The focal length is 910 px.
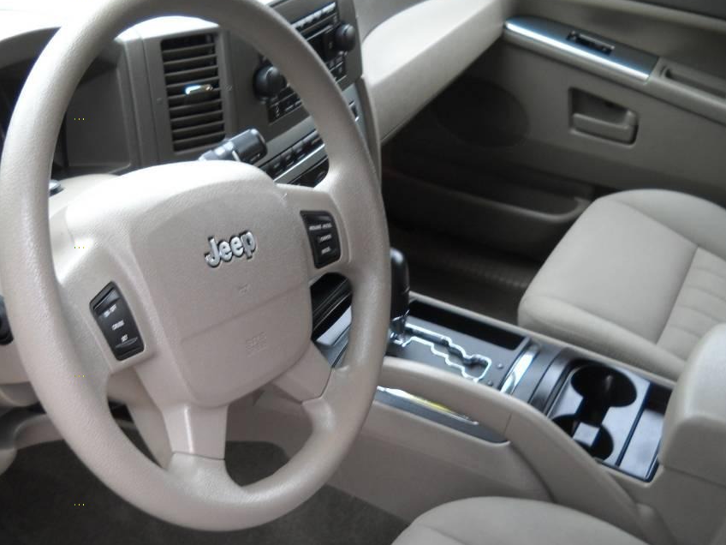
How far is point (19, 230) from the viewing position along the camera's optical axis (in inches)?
27.2

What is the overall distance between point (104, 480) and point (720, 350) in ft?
2.67

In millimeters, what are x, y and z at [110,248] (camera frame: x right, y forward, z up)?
(-222, 791, 21)

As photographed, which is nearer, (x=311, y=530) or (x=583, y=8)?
(x=311, y=530)

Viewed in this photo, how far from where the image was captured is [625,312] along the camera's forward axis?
1554mm

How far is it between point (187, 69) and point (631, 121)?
50.4 inches

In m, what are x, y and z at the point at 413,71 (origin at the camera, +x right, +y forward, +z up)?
(0.10, 1.87, 0.41)

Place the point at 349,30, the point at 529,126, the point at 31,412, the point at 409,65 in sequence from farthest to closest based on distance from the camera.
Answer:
the point at 529,126 > the point at 409,65 > the point at 349,30 > the point at 31,412

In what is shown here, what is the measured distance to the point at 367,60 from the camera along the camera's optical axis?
1887 mm

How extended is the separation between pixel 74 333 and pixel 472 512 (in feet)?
2.00

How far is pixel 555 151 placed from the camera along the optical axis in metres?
2.26

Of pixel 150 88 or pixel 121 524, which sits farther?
pixel 121 524

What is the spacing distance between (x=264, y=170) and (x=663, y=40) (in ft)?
4.02

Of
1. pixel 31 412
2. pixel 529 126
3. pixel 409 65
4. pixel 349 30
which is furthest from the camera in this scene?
pixel 529 126

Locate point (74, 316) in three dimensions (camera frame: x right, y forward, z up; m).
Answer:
(-0.24, 0.74, -0.04)

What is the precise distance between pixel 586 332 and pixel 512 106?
3.06 ft

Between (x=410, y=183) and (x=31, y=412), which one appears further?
(x=410, y=183)

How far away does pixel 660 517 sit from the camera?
121 centimetres

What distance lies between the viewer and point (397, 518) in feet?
5.12

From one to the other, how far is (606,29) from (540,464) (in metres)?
1.30

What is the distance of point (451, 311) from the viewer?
1.50 meters

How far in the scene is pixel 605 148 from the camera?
2.19 m

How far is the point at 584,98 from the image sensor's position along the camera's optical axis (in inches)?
86.5
